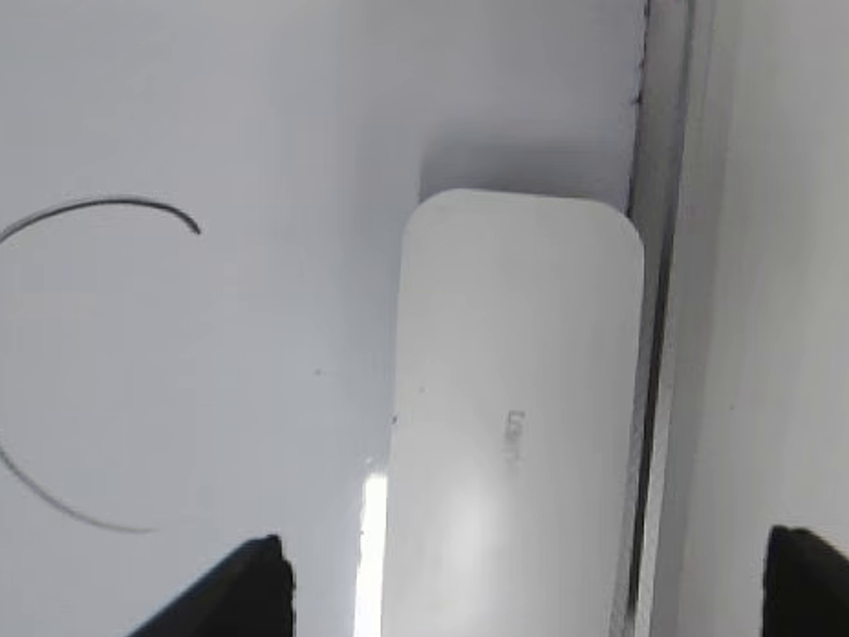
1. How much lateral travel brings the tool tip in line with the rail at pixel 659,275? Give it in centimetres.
right by 3.9 centimetres
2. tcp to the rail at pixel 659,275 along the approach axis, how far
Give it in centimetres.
about 13.7 centimetres
